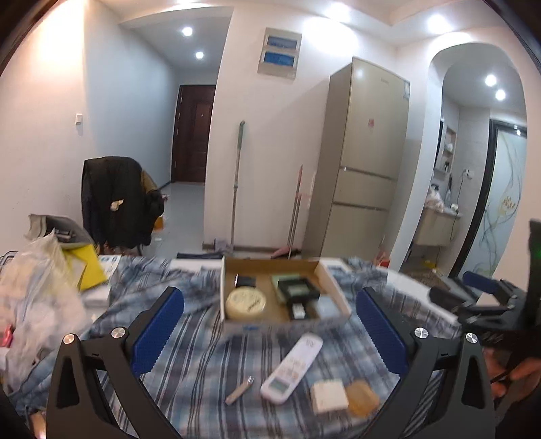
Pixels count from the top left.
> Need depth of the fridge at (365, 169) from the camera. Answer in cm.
127.5
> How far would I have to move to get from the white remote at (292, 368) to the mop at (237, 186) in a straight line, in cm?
155.4
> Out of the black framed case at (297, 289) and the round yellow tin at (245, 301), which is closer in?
round yellow tin
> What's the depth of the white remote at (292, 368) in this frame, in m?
0.253
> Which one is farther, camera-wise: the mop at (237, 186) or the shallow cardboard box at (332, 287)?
mop
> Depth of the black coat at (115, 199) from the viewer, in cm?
111.2
